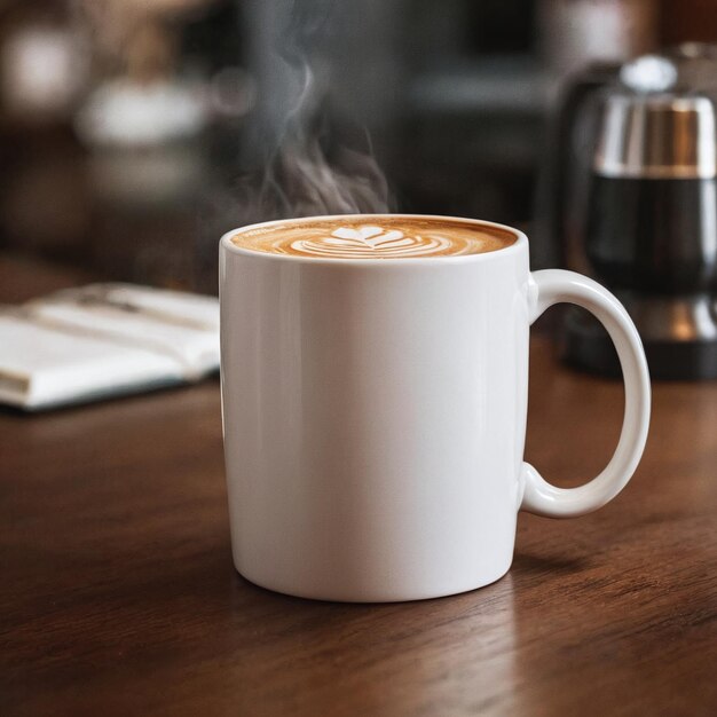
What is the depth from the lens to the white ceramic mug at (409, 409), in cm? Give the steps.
Edges: (222, 401), (652, 401)
Physical size across the line of sight: about 11.1 cm
Apparent size = 652 - 222 = 430 px
Focal length: about 2040 px
Distance = focal length * physical size / apparent size = 2040 * 11.1 / 430 = 52.7 cm
